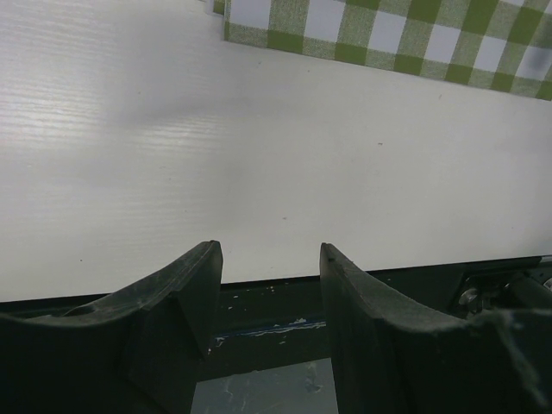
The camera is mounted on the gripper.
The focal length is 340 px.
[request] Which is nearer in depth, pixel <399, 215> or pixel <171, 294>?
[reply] pixel <171, 294>
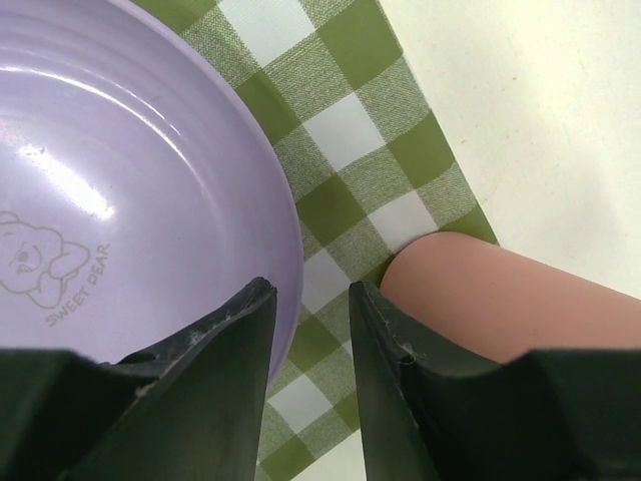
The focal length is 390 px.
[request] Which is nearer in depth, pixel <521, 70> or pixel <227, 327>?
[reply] pixel <227, 327>
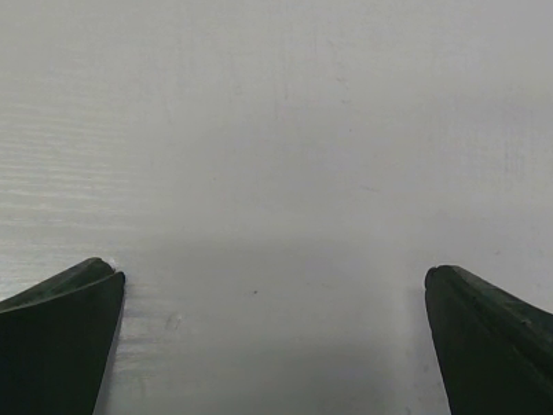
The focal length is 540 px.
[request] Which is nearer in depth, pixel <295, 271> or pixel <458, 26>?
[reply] pixel <295, 271>
